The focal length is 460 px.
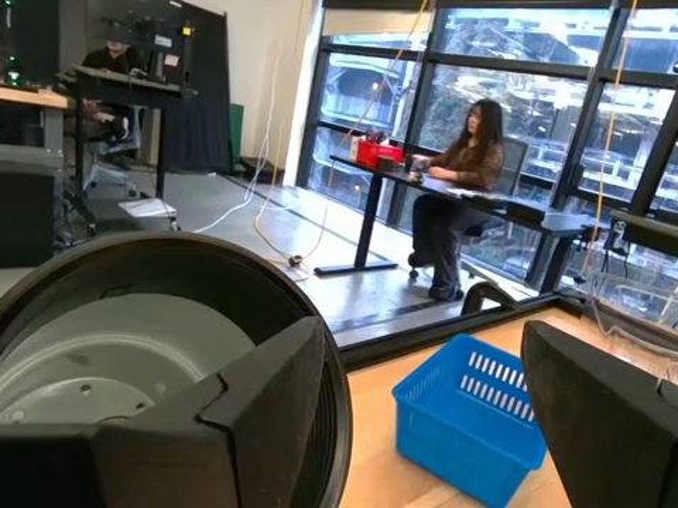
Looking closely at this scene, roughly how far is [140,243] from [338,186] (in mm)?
4639

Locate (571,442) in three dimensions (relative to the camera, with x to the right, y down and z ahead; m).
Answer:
(0.042, 0.034, 0.079)

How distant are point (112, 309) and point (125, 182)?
3.935 m

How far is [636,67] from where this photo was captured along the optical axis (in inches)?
120.24

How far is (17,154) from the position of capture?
96.91 inches

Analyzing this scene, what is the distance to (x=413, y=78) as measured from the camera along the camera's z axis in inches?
166.84

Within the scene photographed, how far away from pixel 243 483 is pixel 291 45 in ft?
17.402

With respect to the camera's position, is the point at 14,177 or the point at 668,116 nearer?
the point at 668,116

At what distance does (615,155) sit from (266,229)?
8.950 ft

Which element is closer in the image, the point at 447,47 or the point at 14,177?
the point at 14,177

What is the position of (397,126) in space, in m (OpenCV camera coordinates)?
(0.575, -1.236, 4.404)

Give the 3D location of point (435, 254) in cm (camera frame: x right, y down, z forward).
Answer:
(63.5, 0.5, 294.6)

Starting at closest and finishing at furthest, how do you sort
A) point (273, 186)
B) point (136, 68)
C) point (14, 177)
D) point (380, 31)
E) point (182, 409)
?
1. point (182, 409)
2. point (14, 177)
3. point (136, 68)
4. point (380, 31)
5. point (273, 186)

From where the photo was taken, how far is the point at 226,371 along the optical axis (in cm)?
7.8

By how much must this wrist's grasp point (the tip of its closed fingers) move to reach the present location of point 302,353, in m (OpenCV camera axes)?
(-0.026, -0.001, -0.020)

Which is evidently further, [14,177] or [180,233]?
[14,177]

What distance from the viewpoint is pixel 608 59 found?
123.32 inches

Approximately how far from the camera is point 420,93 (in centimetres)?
420.2

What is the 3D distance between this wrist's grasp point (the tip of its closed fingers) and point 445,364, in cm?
34.6

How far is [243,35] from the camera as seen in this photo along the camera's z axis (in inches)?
180.37

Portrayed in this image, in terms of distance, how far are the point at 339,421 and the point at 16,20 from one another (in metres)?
3.219

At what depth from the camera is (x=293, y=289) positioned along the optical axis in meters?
0.169

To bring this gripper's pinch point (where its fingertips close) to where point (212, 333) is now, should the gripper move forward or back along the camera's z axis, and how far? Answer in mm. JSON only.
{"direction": "forward", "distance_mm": 90}

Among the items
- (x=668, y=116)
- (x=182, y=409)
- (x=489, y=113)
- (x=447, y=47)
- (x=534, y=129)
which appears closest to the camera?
(x=182, y=409)

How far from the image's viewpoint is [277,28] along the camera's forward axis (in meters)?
4.727

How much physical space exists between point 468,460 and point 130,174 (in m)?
4.102

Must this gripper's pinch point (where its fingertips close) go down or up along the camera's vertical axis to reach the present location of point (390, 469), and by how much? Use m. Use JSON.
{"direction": "down", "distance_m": 0.142}
